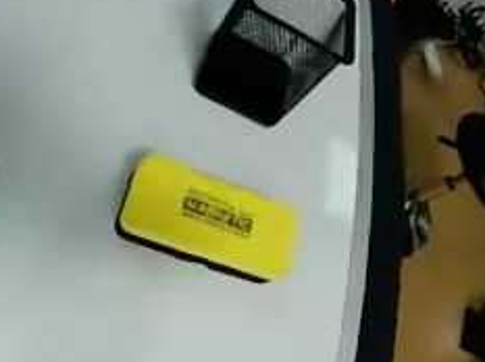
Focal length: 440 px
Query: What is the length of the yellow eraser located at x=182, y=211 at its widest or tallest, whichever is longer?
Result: Around 4.4 inches long.
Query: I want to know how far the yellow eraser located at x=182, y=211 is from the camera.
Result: The depth is 10.3 inches.
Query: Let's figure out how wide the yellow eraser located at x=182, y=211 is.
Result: It measures about 2.1 inches.
